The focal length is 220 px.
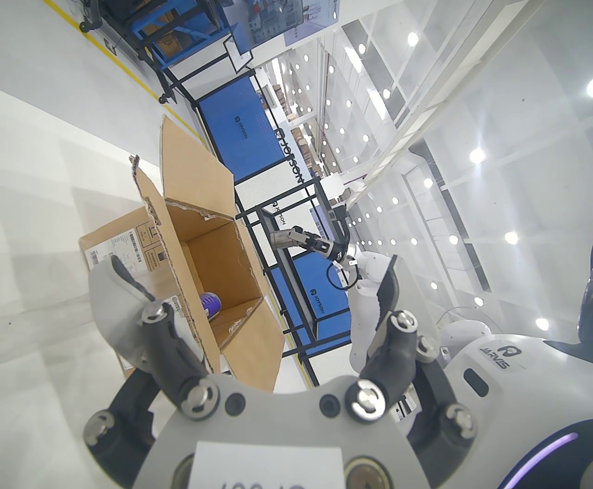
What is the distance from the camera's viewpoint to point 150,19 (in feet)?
6.616

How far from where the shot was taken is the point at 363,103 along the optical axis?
465.9 cm

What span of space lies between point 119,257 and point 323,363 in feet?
11.395

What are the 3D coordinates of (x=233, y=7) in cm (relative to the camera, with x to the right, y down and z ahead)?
(-45.5, -221.4, 187.5)

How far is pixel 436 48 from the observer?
3162mm

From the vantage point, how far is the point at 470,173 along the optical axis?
3.890 metres

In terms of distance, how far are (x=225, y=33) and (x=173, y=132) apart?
128.82 inches

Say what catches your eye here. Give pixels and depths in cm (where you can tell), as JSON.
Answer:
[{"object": "open cardboard box", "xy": [199, 184], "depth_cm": 41.3}, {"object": "metal cylinder bearing", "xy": [280, 240]}]

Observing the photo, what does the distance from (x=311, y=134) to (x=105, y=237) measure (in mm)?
6145

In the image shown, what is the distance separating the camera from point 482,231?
4.206 m

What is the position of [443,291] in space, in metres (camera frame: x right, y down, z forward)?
(3.839, 1.017, 5.181)

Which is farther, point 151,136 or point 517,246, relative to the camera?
point 517,246

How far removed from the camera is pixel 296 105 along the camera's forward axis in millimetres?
5365

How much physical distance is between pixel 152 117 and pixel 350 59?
413.5cm

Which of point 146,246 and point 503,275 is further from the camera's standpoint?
point 503,275

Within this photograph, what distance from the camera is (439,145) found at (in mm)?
4222

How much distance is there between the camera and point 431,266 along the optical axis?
5.341 metres

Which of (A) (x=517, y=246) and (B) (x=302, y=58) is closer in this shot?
(A) (x=517, y=246)
